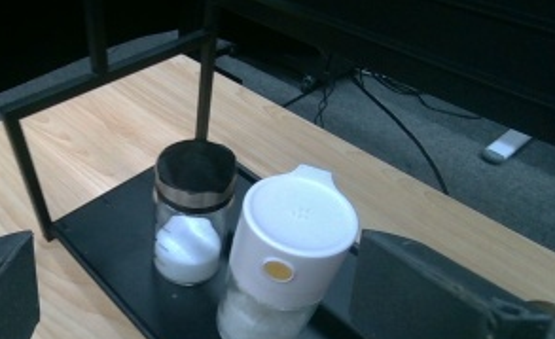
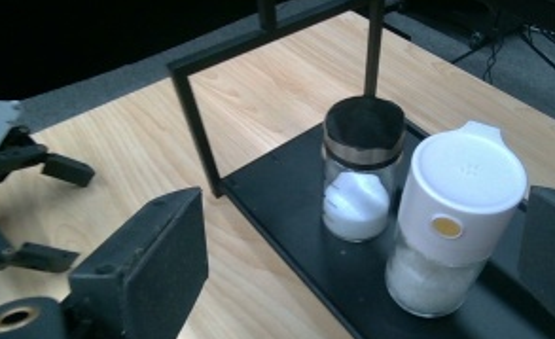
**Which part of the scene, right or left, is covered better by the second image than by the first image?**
Left.

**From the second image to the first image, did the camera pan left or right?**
Right.

